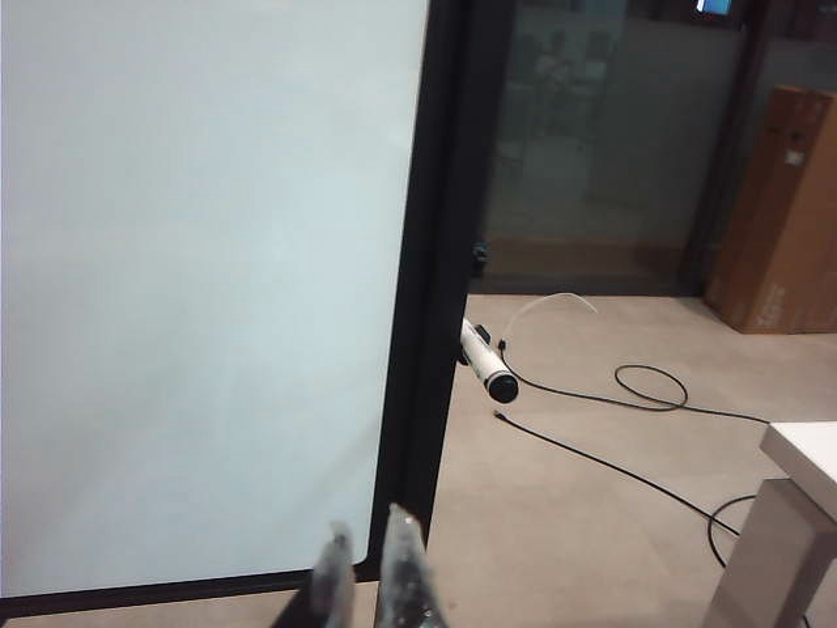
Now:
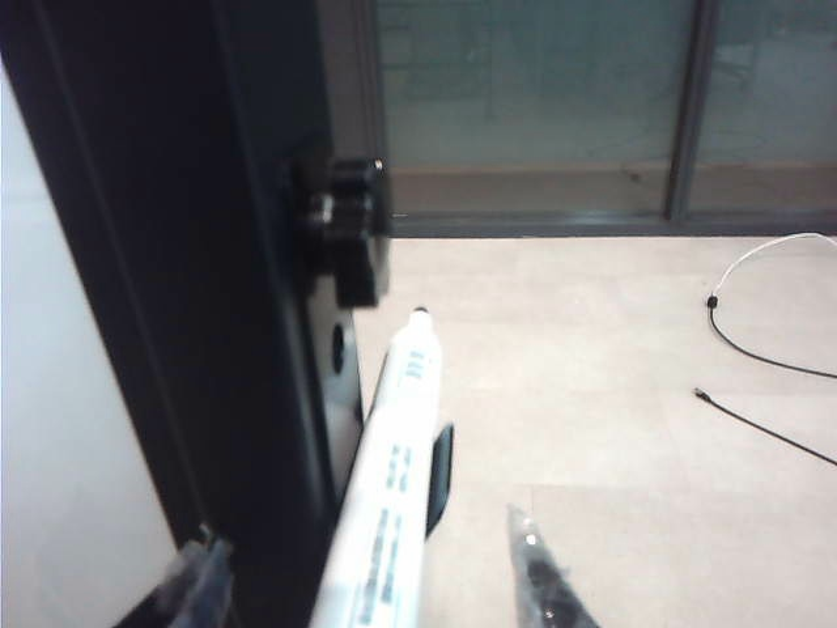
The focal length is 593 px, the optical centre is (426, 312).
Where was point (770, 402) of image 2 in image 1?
[547, 418]
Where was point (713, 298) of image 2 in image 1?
[502, 342]
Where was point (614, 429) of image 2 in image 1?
hidden
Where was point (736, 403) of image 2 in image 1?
[524, 420]
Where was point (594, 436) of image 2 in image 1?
hidden
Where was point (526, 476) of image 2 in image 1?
hidden
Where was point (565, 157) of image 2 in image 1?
hidden
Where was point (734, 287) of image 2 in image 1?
[517, 333]
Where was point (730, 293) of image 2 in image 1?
[514, 338]
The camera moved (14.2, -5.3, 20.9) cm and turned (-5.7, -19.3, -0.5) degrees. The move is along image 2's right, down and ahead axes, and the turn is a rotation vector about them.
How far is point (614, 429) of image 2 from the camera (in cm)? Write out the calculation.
Match in image 1: hidden, so can't triangulate
Depth by eye ≈ 132.7 cm
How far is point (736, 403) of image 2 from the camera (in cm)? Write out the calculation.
Match in image 1: (524, 420)
Lens distortion: small
Corrected for the turn = (524, 420) rotated by (5.7, 19.3, 0.5) degrees = (747, 371)
Parallax in y = 371 - 403 = -32 px
Pixels from centre = 371 - 312 = 59 px
Depth = (focal length × move down - pixels from centre × move ahead) / parallax = (593 × (-5.3) - 59 × 20.9) / (-32) = (-3142.9 - 1233.1) / (-32) = -4376 / (-32) = 136.8 cm
